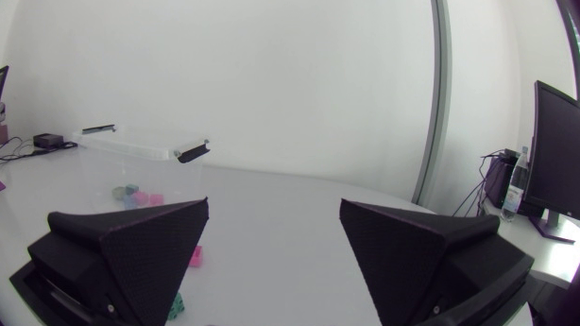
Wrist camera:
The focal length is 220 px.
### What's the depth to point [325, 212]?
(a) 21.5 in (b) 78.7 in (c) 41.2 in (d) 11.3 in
(a) 21.5 in

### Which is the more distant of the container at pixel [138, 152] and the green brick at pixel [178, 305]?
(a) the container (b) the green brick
(a) the container

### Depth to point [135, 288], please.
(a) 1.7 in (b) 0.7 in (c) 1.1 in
(a) 1.7 in

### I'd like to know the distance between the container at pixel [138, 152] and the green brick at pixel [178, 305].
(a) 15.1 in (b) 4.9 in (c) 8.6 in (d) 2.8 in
(c) 8.6 in

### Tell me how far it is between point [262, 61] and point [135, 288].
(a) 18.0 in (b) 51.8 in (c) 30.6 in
(c) 30.6 in

